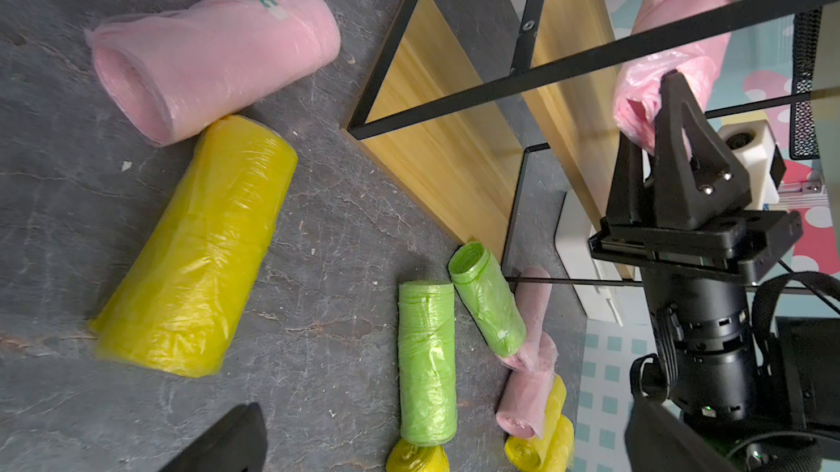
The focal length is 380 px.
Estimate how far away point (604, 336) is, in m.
0.847
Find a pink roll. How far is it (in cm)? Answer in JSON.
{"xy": [184, 65], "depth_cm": 19.1}
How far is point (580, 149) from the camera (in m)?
0.279
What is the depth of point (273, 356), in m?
0.266
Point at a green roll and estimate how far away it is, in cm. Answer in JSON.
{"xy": [426, 299], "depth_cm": 34.2}
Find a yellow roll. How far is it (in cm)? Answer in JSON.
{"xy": [165, 322], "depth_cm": 18.2}
